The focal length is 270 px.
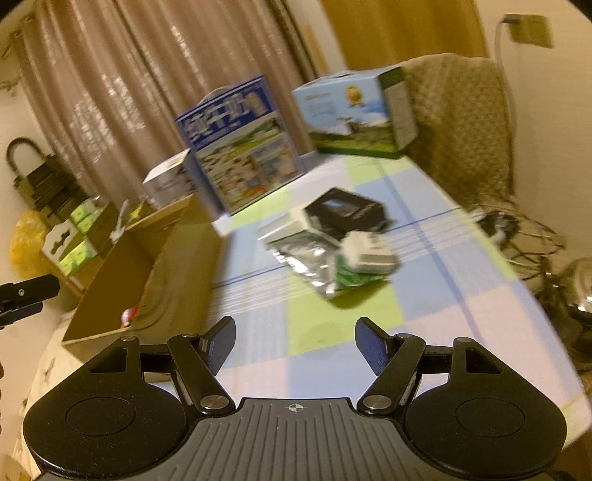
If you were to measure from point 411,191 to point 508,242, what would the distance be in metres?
0.456

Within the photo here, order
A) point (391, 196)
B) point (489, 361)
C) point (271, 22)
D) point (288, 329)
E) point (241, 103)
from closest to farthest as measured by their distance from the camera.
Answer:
point (489, 361) < point (288, 329) < point (391, 196) < point (241, 103) < point (271, 22)

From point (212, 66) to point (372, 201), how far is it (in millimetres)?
1430

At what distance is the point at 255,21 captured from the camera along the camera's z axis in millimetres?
1074

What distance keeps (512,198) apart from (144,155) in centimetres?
198.2

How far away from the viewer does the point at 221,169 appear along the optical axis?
60.5 centimetres

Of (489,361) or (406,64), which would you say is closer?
(489,361)

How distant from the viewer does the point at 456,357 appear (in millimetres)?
70

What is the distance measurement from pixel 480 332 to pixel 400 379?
264mm

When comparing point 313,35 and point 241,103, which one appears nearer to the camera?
point 241,103

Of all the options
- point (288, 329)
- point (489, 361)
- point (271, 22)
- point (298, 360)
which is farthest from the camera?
point (271, 22)

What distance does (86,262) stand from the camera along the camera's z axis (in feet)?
3.542

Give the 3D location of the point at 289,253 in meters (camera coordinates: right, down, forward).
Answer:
(-0.010, -0.003, 0.436)

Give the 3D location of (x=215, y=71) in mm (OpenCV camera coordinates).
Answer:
(-461, -1058, 1286)

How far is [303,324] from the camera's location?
366 mm

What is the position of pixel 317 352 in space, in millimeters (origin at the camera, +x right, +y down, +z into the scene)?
(27, 119, 324)

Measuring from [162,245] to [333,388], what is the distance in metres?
0.512

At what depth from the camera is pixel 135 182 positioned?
1653 millimetres

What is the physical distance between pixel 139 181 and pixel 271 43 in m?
1.241

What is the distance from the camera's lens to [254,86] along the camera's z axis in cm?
53.2

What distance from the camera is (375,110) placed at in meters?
0.525

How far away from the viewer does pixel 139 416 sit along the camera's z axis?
4.6cm

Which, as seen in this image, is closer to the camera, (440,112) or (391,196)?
(391,196)
